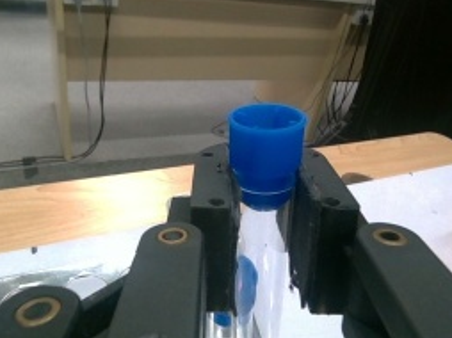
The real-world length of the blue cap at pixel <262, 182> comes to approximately 2.7 centimetres.
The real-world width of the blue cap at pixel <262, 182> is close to 1.8 centimetres.
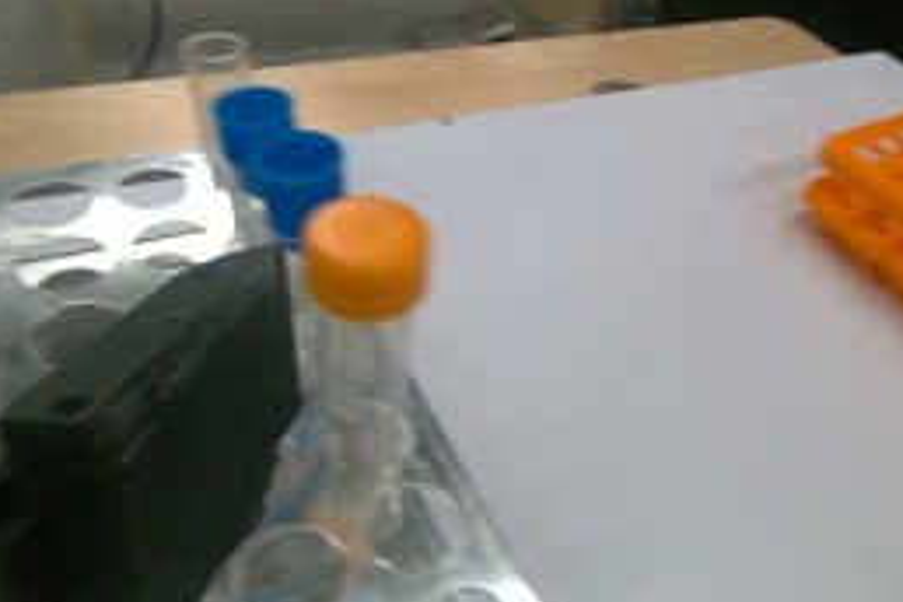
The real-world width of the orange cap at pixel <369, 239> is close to 1.9 centimetres.
